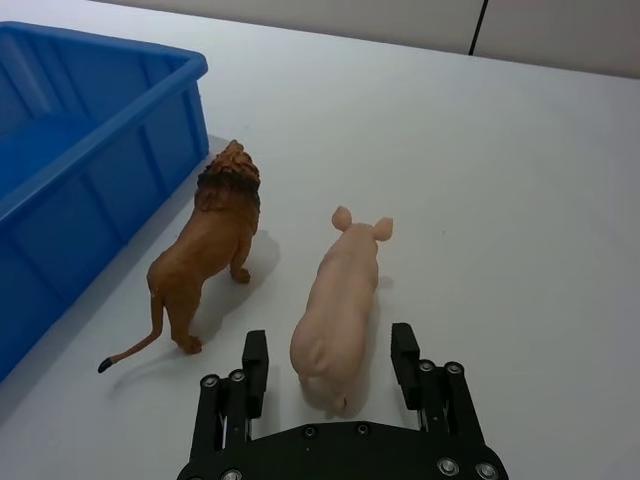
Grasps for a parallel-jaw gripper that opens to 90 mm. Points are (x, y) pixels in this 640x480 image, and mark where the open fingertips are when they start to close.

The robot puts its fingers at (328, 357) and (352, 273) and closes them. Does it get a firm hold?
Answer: No

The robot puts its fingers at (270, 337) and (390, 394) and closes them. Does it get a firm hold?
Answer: Yes

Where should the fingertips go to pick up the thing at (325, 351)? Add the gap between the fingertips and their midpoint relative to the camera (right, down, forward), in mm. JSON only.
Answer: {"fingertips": [[293, 299], [391, 324]], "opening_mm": 51, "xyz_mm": [12, 36, 196]}

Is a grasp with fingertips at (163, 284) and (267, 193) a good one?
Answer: No

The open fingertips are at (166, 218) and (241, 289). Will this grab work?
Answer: Yes

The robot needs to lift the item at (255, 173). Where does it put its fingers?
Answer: [[166, 230], [267, 251]]

